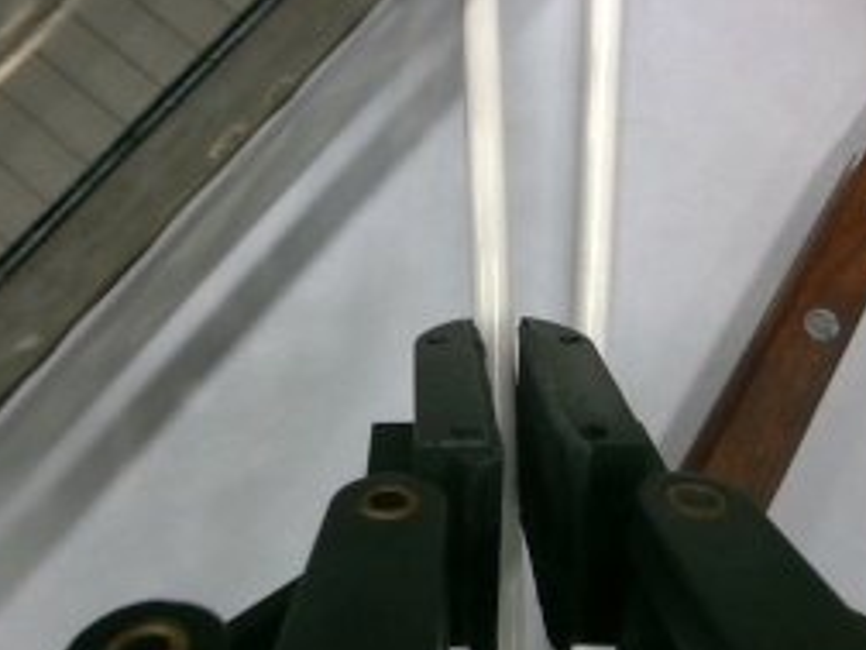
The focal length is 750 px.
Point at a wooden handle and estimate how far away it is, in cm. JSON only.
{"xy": [757, 424], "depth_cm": 12.9}
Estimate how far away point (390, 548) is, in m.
0.062
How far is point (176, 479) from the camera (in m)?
0.134
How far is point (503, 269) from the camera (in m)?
0.139
